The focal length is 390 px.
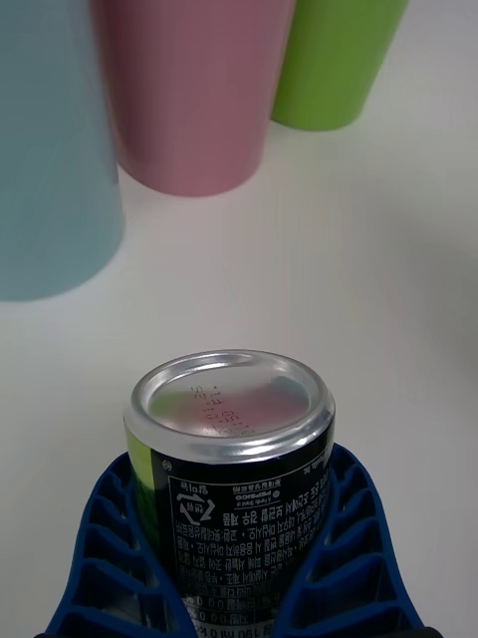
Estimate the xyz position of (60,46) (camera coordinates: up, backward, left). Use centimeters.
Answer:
(12.6, -17.8, 8.1)

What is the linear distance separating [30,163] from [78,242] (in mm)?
70

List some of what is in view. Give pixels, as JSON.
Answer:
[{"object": "can", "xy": [235, 469]}]

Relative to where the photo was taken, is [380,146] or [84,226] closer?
[84,226]

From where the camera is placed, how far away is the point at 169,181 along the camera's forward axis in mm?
343

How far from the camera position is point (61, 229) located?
249 millimetres

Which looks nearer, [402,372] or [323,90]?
[402,372]

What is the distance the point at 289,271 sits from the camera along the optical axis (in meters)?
0.323

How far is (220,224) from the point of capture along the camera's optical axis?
0.344 meters

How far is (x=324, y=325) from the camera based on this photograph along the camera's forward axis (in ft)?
0.980

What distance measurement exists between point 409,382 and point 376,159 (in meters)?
0.251

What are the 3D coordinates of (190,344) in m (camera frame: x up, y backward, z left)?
(-0.017, -0.282, 0.034)

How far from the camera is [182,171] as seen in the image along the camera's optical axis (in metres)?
0.333

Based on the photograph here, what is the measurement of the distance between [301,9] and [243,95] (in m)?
0.114

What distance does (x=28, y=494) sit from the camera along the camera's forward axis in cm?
22.4

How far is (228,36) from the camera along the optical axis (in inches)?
9.64

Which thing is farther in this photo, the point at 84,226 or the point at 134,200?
the point at 134,200

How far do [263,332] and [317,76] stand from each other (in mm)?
260
